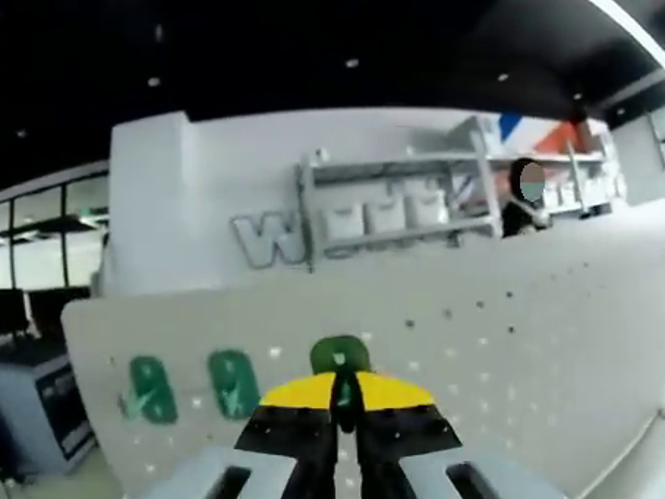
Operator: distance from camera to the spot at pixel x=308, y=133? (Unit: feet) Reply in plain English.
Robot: Roughly 9 ft from the viewpoint.
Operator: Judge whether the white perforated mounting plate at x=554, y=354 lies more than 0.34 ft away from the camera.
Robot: yep
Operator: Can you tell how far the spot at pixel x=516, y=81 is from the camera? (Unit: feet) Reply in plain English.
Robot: About 8 ft from the camera.
